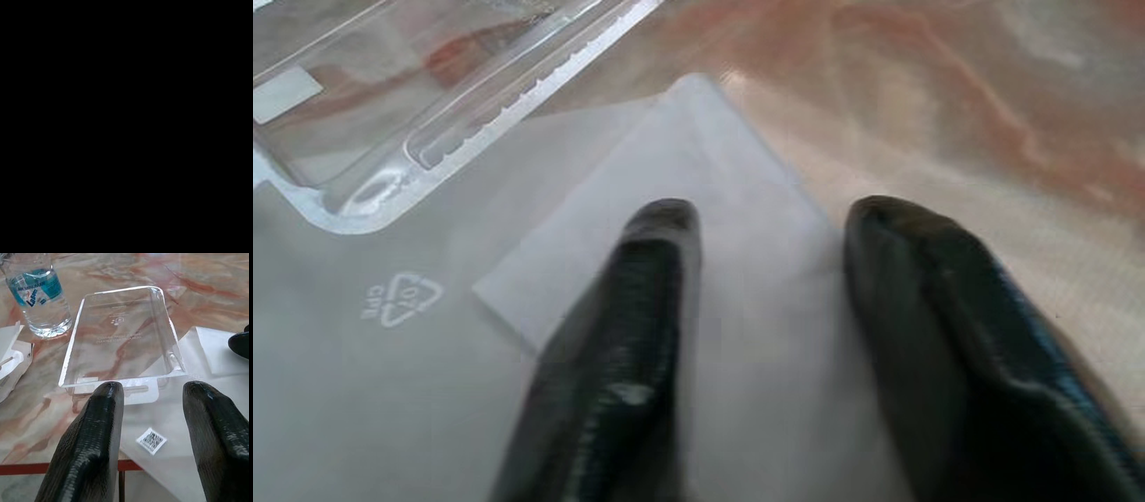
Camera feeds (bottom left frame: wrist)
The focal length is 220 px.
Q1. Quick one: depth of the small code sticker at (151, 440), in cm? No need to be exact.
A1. approximately 15 centimetres

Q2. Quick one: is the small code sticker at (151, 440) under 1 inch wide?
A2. yes

